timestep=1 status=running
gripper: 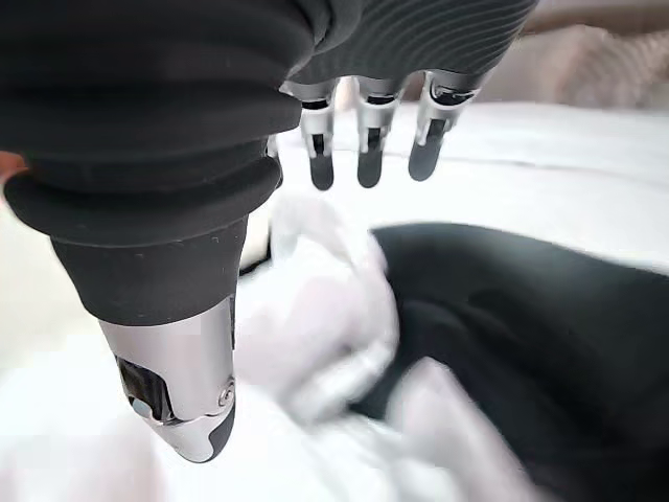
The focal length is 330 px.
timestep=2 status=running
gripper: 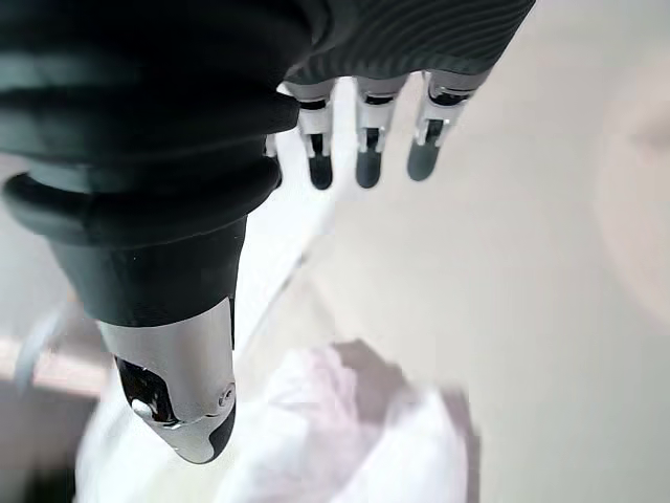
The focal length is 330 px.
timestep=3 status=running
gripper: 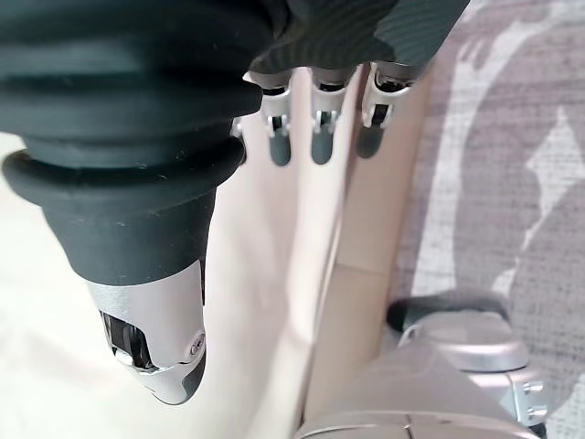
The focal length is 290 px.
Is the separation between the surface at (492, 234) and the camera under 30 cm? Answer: no
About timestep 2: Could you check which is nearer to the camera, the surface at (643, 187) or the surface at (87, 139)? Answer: That's the surface at (87, 139).
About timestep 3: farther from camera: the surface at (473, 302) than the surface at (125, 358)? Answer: yes
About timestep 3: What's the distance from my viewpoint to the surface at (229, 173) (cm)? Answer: Maybe 6.3 cm.
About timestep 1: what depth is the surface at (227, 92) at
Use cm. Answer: Its depth is about 4.7 cm.
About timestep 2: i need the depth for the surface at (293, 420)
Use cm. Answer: Approximately 34.0 cm.
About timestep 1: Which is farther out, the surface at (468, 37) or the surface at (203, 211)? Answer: The surface at (468, 37) is more distant.
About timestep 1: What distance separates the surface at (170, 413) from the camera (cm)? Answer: 8.0 cm from the camera.
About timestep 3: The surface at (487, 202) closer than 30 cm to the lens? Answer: no
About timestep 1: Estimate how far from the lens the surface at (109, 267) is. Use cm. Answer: Looks like 6.0 cm.
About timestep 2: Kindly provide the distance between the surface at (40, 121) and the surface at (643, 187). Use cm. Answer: approx 31.8 cm
